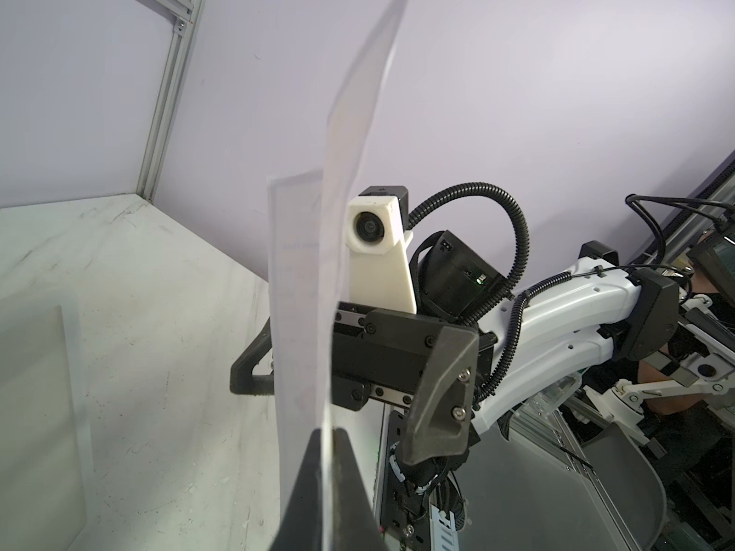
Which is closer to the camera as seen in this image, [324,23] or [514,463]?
[324,23]

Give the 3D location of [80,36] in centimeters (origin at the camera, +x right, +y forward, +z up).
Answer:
(-47.2, 45.0, 36.7)

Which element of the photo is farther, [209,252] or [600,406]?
[600,406]

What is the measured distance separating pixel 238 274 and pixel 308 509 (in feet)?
2.152

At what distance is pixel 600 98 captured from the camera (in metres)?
0.587

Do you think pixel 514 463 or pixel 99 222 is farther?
pixel 514 463

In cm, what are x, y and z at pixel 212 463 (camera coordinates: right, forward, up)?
(-17.8, 33.7, -20.2)

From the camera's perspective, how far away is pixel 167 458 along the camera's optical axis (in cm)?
31.4

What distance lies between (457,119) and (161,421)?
66.8 cm

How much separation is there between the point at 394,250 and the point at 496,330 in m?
0.205

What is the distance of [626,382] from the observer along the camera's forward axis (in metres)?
1.208

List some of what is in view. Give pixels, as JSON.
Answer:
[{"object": "thin sheet", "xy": [309, 310]}]

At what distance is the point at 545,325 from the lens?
37.3 centimetres

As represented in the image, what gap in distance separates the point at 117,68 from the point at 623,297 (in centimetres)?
86.4

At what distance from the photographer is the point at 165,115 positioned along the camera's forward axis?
0.663 metres

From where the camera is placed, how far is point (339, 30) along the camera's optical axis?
596 millimetres

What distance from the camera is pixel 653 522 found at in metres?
0.775

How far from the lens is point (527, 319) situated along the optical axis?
0.366 metres
